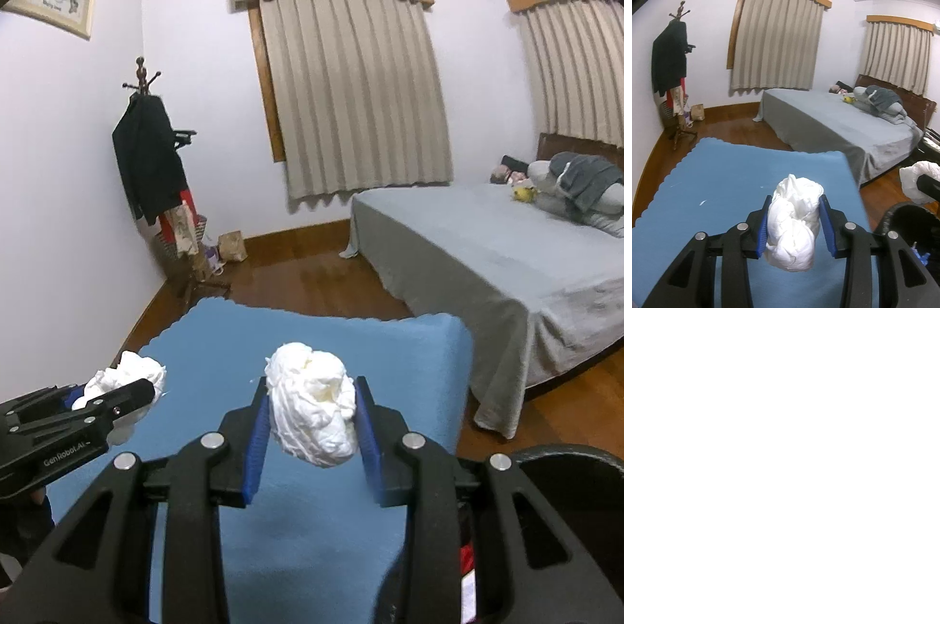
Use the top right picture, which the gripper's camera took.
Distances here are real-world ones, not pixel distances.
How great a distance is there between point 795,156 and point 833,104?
1.312 metres

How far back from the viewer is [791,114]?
4.625 feet

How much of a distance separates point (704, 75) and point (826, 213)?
8.148 ft

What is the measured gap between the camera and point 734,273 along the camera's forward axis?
4.2 cm

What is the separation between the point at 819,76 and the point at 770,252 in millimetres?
3177

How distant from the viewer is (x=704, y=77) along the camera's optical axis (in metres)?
1.786

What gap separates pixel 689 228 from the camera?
238 mm

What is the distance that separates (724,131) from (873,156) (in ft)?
5.561

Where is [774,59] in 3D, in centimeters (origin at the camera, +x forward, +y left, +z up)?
(208.8, 21.3, 160.7)

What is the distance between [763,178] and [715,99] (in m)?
2.235

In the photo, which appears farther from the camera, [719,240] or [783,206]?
[783,206]

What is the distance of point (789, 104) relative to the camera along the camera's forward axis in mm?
1422

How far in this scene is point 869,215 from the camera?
86.0 cm

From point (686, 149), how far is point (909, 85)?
3395 millimetres

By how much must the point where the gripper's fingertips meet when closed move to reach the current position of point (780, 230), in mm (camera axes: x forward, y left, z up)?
(-48, 13, -6)

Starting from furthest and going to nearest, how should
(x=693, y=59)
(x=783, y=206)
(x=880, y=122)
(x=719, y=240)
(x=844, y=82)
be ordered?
(x=844, y=82), (x=693, y=59), (x=880, y=122), (x=783, y=206), (x=719, y=240)

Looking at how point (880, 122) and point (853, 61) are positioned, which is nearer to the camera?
point (880, 122)

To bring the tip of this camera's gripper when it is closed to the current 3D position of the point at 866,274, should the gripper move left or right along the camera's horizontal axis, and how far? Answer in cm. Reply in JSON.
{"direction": "right", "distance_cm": 2.4}

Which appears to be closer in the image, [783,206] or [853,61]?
[783,206]

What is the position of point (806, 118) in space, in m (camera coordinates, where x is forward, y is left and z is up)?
(1.206, -0.170, 0.301)

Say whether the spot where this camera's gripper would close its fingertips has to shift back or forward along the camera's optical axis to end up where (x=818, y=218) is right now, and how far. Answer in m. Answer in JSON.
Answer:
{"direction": "back", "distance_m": 0.021}

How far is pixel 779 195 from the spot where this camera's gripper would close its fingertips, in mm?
23

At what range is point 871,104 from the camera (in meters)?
1.528

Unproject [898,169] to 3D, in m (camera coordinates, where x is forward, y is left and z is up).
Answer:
(1.400, -1.396, -0.167)

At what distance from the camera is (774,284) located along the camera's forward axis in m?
0.173

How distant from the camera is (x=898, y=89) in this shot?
6.005 feet

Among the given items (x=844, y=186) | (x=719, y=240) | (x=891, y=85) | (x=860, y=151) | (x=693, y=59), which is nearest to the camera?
(x=719, y=240)
